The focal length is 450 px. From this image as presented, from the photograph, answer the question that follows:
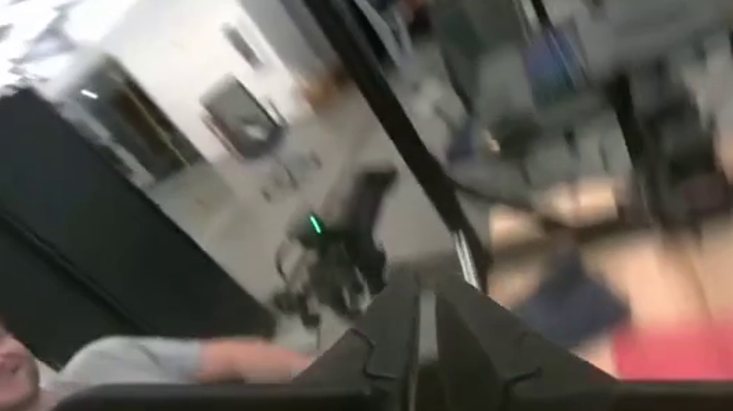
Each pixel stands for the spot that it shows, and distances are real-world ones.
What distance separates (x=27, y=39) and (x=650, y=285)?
532.0 cm

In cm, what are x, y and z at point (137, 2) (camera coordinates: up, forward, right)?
(199.6, 451.1, -223.4)

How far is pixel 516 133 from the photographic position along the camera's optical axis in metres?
1.082

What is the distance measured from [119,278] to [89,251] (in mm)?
156

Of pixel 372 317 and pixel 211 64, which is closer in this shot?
pixel 372 317

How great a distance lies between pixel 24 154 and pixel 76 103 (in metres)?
3.150

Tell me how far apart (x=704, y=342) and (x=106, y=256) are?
1.969 m

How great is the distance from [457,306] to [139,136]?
16.982ft

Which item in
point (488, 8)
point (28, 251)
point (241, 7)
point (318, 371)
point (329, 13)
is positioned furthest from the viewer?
point (241, 7)

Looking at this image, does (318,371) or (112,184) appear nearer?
(318,371)

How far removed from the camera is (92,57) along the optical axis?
14.625 feet

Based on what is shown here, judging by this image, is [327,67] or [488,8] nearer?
[488,8]

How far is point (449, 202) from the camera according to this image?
0.807 metres

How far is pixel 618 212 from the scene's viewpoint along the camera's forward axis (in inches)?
31.08

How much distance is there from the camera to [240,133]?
4.561 m

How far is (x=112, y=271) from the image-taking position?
1.843 meters

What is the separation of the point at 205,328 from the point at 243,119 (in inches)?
114.31

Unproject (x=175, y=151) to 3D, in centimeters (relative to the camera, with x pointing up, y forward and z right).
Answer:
(56.7, 482.6, -200.7)

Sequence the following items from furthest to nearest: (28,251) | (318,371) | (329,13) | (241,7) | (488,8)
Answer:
1. (241,7)
2. (488,8)
3. (28,251)
4. (329,13)
5. (318,371)

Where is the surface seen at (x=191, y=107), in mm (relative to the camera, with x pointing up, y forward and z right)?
(1037, 4839, -1837)

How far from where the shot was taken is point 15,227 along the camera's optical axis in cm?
165.5

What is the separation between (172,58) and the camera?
15.442 ft

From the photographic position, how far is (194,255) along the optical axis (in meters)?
2.128
